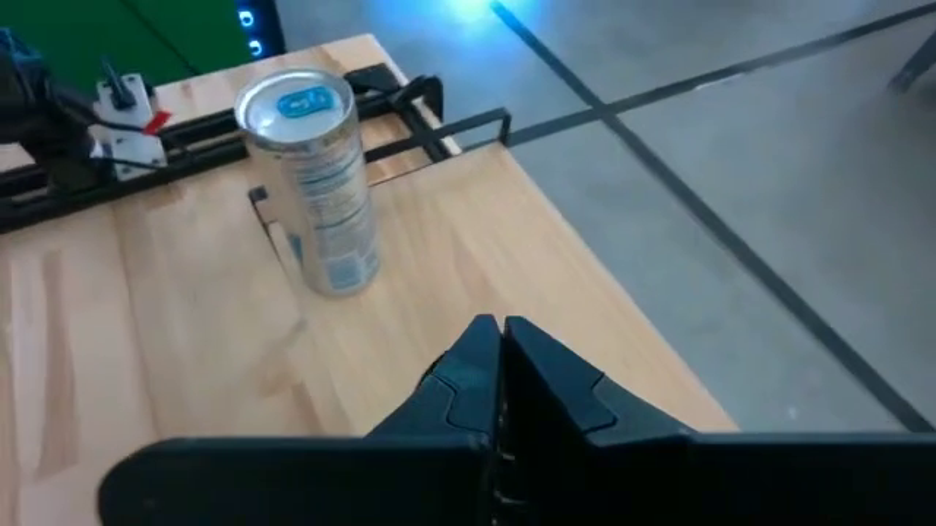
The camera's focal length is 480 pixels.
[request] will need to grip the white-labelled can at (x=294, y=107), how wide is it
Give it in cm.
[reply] 5 cm
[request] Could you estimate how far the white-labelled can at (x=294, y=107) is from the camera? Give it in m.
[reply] 0.21 m
